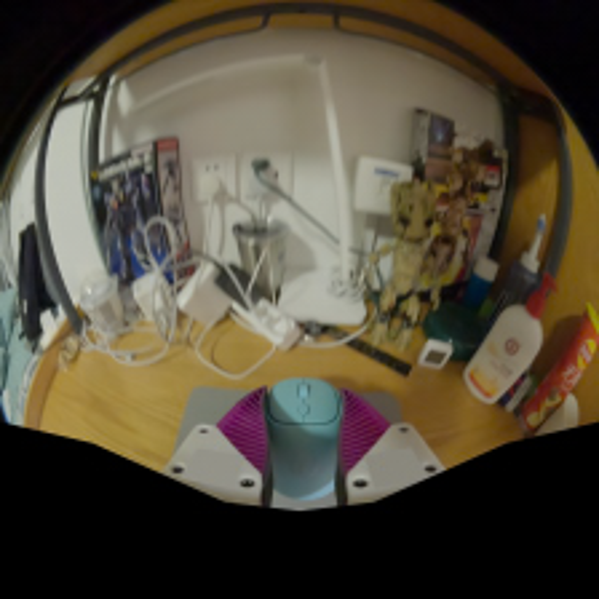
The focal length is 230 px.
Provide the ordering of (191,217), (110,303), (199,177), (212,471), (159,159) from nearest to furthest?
(212,471) < (159,159) < (110,303) < (199,177) < (191,217)

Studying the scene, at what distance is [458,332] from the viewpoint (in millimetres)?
308

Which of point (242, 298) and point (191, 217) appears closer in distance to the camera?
point (242, 298)

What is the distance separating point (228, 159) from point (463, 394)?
0.527 meters

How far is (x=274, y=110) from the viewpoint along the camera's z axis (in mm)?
288

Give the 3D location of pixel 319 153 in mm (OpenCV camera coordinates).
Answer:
(32, -240, 333)

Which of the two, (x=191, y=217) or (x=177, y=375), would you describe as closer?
(x=177, y=375)

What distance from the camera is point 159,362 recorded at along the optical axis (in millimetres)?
293

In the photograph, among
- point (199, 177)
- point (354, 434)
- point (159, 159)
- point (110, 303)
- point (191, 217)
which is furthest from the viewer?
point (191, 217)

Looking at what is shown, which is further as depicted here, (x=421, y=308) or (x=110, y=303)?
(x=421, y=308)

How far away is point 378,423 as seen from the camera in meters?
0.103

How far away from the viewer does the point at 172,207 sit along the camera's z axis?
0.352 metres

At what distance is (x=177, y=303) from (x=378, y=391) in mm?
303

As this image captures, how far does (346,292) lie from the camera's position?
1.278ft

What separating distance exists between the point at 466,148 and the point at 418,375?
366mm

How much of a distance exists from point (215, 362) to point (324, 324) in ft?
0.566

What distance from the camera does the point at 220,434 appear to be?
0.092 metres

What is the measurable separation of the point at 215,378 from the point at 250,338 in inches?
3.35

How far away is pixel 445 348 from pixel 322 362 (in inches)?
6.95

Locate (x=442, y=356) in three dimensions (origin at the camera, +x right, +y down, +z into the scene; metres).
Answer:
(0.204, 0.083, 0.283)

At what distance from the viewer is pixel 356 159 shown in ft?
1.094

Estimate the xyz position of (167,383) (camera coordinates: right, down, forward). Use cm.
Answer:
(-18.0, 11.5, 26.5)

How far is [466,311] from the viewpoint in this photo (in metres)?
0.349
